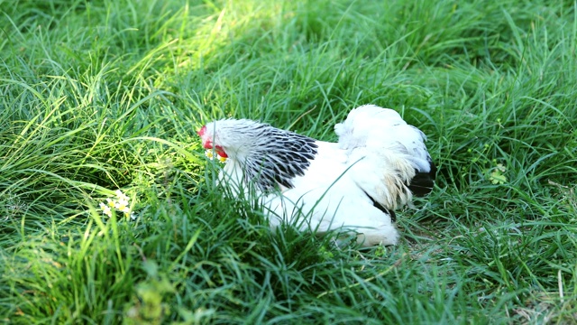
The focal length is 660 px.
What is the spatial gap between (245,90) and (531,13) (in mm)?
2666

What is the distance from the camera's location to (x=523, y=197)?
4.09 meters

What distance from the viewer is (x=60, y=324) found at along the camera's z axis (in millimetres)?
2689

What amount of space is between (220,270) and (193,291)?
147 mm

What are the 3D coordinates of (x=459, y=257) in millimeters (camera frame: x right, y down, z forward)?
(910, 507, 3529)

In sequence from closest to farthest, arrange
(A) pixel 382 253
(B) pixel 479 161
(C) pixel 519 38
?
(A) pixel 382 253
(B) pixel 479 161
(C) pixel 519 38

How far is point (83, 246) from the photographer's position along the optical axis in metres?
2.82

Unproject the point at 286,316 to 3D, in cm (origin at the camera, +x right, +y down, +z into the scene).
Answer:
(-1, 65, 281)

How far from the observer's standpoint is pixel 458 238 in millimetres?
3793

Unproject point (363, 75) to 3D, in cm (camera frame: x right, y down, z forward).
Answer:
(54, -62, 476)

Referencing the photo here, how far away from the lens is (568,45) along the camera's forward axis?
5.09 meters

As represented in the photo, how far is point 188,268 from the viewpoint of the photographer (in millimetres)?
2785

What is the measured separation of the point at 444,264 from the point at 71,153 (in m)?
2.16

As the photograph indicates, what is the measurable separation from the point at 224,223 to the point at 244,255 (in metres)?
0.20

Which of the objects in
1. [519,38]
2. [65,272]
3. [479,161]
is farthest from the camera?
[519,38]

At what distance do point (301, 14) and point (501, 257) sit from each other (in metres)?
3.02

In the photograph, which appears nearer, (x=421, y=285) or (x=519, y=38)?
(x=421, y=285)

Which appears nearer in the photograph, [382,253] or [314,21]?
[382,253]

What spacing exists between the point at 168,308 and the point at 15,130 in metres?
1.87

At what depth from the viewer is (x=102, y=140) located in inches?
154

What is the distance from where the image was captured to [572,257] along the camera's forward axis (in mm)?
3482

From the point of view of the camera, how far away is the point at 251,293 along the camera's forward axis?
9.53 feet
